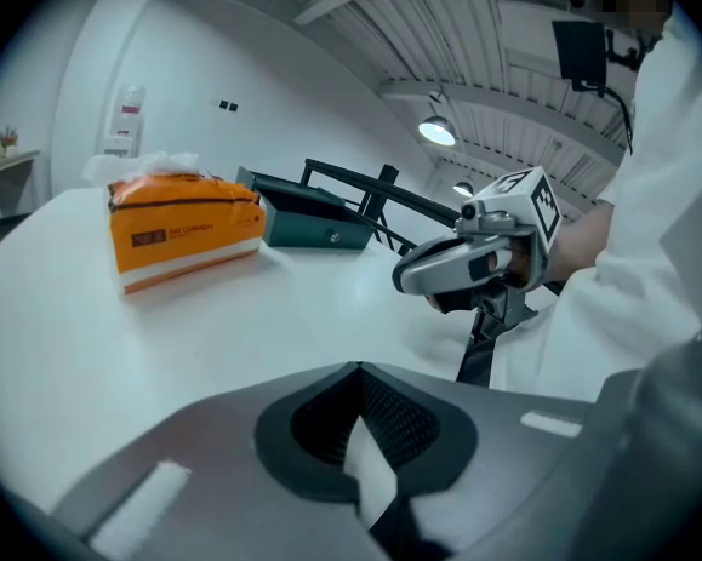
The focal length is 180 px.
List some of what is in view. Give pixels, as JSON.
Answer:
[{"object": "pack", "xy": [184, 233]}]

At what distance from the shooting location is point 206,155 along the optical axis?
1.721 m

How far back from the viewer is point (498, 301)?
15.0cm

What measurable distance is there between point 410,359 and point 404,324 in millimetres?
63

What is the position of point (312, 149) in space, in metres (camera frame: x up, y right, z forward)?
(2.036, -0.622, 2.444)

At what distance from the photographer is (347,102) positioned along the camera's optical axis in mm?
2222

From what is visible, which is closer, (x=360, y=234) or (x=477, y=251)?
(x=477, y=251)

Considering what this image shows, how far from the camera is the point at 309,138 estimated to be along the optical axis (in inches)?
91.57

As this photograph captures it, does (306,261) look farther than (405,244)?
No

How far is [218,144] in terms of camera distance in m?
1.734

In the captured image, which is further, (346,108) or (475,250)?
(346,108)

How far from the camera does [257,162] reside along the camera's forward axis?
2161 mm

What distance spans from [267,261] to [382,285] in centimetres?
20.0

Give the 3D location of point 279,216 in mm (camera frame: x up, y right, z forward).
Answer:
(97, -109, 259)

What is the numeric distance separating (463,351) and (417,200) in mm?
680

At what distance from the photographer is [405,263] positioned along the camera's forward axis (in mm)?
148

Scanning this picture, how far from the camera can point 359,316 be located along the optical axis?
23.9 centimetres

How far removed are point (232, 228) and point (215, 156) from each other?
2764 millimetres
